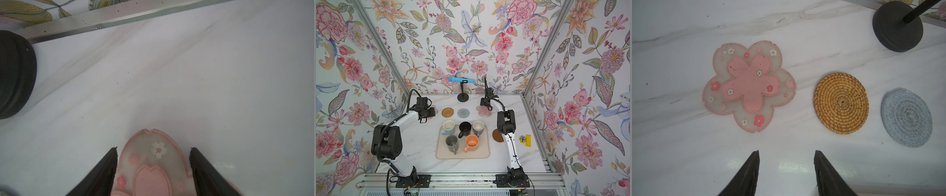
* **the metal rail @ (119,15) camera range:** 14.1 cm
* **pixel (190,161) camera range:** 9.6 cm
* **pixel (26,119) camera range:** 13.9 cm
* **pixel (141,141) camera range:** 10.7 cm
